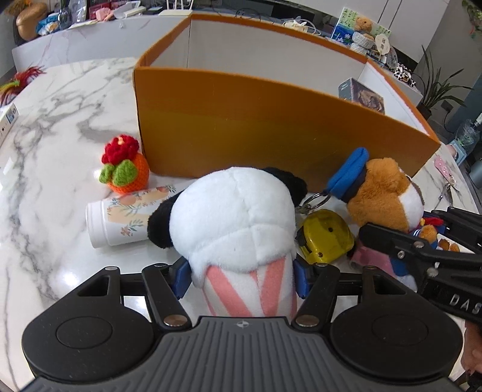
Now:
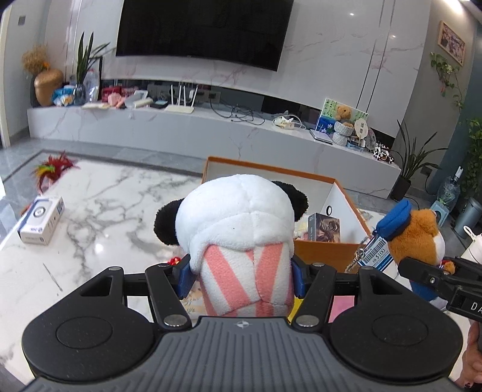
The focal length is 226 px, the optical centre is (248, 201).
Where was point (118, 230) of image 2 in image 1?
[68, 123]
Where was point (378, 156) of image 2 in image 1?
[399, 76]
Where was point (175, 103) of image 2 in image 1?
[171, 8]
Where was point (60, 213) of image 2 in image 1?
[12, 122]
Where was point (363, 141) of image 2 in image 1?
[383, 57]
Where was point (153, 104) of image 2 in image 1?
[146, 11]
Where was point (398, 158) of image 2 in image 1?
[420, 83]
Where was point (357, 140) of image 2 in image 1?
[377, 55]
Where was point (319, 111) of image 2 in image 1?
[336, 19]
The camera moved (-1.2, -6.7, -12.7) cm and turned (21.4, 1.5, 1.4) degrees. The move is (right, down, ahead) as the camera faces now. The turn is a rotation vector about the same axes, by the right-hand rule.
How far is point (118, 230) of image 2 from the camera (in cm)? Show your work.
Same point in image 1: (68, 123)
Lens distortion: too large to triangulate
Estimated depth ≈ 35.7 cm
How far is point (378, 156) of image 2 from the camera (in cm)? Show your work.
Same point in image 1: (399, 76)
Lens distortion: too large to triangulate
Estimated depth ≈ 148.2 cm
